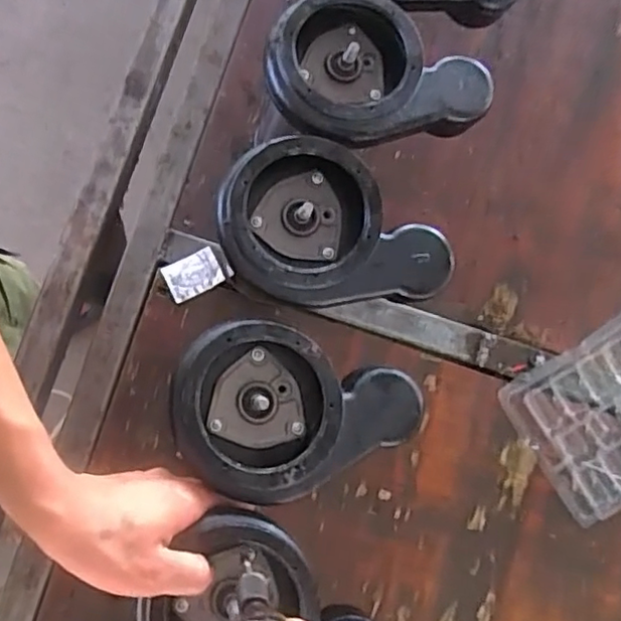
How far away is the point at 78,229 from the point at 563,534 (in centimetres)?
55.1

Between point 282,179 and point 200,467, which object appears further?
point 282,179

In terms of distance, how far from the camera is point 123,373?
1.837 feet

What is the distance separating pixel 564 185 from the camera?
2.197ft

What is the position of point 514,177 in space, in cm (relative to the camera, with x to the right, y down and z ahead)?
(19.9, -13.9, 66.8)

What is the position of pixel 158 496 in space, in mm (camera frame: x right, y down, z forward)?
(-100, 118, 381)

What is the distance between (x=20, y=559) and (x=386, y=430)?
1.164 feet

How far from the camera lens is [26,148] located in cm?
138.2

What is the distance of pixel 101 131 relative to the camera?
138.2 cm

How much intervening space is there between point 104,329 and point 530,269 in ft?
1.46

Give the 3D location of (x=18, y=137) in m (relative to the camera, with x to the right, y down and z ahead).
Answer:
(-0.734, -0.436, 1.385)

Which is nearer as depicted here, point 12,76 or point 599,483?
point 599,483

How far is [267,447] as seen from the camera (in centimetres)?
43.3

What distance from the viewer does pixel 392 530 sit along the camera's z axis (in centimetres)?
61.9

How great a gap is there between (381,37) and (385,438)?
317 mm

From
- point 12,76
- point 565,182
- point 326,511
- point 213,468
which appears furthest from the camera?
point 12,76

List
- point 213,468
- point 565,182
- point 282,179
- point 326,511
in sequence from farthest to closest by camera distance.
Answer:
1. point 565,182
2. point 326,511
3. point 282,179
4. point 213,468

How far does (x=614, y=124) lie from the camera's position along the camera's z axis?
704 mm

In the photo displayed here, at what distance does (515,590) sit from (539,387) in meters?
0.19

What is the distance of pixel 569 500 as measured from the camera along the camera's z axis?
25.64 inches

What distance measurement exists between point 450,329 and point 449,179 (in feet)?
0.51

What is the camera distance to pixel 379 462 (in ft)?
2.01
